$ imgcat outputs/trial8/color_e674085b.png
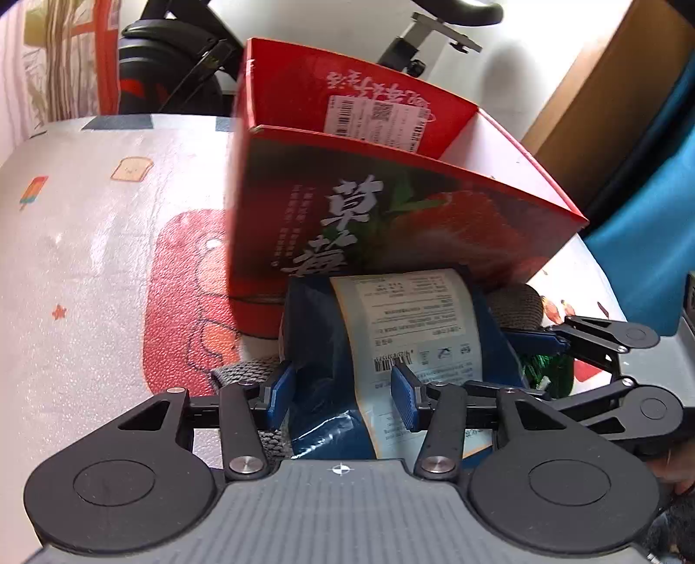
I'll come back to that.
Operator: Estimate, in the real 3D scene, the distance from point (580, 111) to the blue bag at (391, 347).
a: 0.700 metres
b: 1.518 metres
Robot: a
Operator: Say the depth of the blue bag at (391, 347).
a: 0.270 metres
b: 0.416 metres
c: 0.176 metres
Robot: c
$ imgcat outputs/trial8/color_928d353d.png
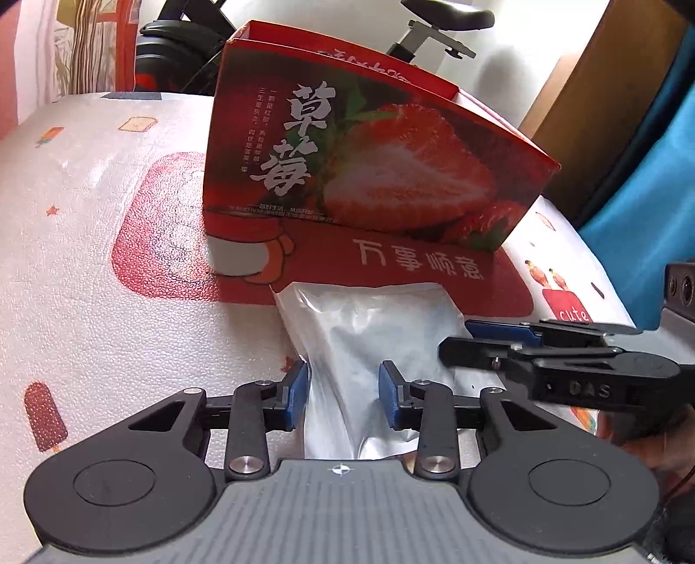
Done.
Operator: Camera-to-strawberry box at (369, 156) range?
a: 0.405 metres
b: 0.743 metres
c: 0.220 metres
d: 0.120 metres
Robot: c
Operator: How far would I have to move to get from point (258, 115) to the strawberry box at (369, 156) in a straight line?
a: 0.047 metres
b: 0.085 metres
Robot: b
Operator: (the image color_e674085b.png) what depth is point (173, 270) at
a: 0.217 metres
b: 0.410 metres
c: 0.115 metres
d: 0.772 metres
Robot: a
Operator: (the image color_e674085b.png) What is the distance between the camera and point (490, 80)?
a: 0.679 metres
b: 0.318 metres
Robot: a
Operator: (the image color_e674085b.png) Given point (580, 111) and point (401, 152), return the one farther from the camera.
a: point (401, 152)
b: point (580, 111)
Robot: b
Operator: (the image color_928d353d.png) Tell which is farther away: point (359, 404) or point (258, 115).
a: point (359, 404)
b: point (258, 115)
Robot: b
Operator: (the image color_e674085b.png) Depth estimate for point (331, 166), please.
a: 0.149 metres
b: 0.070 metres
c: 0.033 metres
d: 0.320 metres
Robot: a
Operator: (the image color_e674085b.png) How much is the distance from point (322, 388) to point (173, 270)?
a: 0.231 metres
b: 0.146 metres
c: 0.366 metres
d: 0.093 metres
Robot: b
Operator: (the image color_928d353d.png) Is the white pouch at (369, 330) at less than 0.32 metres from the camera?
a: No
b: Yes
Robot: b
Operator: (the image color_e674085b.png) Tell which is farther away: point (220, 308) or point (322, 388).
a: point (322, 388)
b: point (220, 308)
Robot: b
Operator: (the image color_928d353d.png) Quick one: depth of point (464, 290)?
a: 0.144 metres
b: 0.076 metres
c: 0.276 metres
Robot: c
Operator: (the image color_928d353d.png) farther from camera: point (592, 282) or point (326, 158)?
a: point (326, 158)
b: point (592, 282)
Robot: b
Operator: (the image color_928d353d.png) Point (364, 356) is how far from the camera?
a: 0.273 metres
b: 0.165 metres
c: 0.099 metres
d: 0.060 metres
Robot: b
